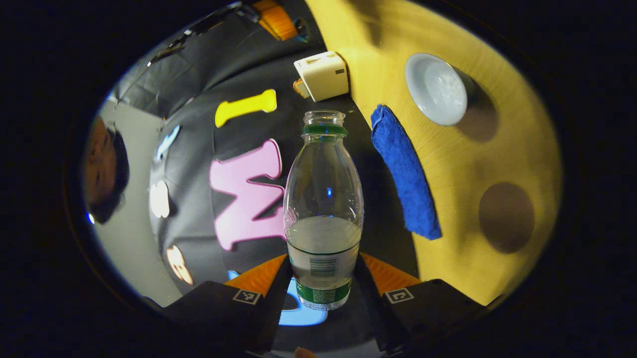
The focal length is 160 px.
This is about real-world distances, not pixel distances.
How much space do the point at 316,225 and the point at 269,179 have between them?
0.391m

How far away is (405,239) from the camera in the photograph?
1.283 feet

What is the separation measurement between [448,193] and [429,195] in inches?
2.42

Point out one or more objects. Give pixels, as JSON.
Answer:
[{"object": "yellow table", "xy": [497, 144]}, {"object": "teacup", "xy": [435, 89]}, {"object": "clear water bottle", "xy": [323, 198]}]

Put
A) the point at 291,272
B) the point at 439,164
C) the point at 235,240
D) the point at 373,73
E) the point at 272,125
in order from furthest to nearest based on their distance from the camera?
1. the point at 272,125
2. the point at 235,240
3. the point at 373,73
4. the point at 439,164
5. the point at 291,272

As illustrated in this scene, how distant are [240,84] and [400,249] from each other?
1029 mm

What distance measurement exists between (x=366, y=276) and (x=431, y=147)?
0.779 ft

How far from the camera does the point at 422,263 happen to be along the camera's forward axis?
357 mm

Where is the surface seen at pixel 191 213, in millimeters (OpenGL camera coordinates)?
(-520, -145, -486)

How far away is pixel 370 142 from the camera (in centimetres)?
46.9

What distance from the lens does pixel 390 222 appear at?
0.404 m

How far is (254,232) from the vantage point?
1.394 feet

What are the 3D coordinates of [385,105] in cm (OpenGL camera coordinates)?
(15.8, 20.7, -31.3)

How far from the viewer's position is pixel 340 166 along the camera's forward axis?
0.099 meters

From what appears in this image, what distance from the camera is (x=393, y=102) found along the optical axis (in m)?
0.270

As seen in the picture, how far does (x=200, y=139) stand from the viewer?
1.768 ft

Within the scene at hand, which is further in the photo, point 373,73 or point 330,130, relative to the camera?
point 373,73

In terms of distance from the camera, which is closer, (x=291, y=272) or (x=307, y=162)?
(x=307, y=162)
